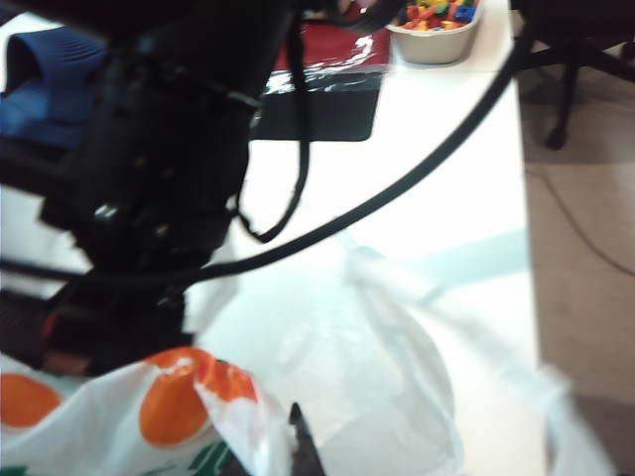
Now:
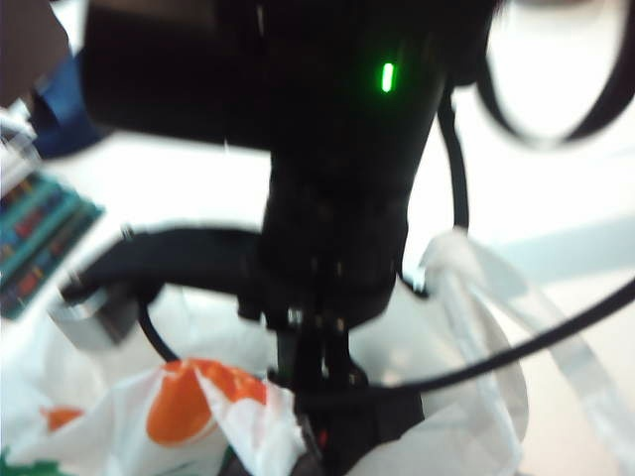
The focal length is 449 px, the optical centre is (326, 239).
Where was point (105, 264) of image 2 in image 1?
moved
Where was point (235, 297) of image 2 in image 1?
moved
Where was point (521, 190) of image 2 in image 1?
[409, 231]
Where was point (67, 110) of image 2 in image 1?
out of view
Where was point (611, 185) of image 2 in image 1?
[480, 224]
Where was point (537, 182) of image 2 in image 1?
[421, 224]
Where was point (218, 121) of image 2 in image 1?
moved
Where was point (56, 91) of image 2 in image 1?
out of view
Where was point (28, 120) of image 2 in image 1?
out of view
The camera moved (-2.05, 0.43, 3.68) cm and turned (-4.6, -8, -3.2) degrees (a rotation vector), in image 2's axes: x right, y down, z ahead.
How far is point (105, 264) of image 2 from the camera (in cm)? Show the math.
In image 1: it moved, so can't triangulate
Depth: about 18.6 cm
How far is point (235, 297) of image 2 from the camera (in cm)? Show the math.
In image 1: it moved, so can't triangulate
Depth: about 17.8 cm
